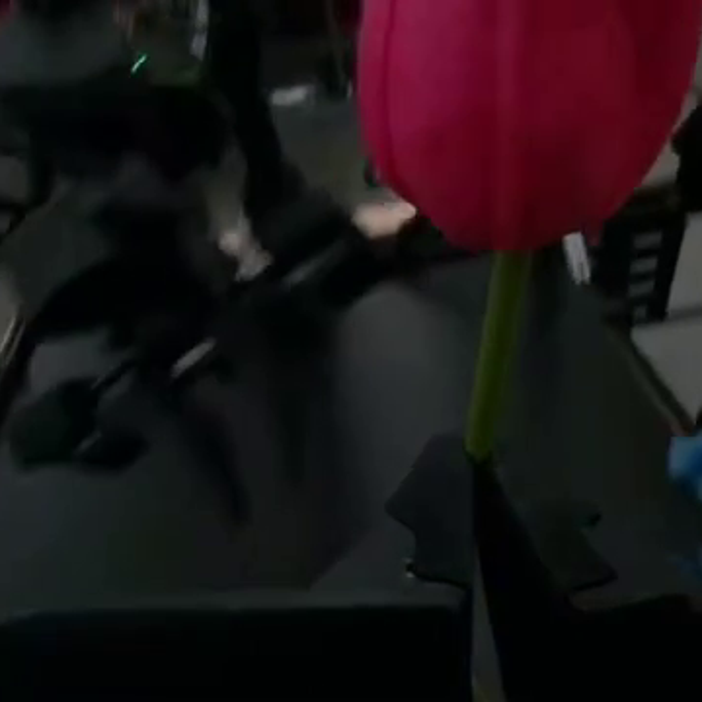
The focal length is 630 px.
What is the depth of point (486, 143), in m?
0.075
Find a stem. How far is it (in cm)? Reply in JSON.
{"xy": [513, 262], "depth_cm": 8.8}
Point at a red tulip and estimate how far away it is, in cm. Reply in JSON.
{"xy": [521, 90], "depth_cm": 7.1}
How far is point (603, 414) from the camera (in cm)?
64.3
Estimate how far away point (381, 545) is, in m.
0.068
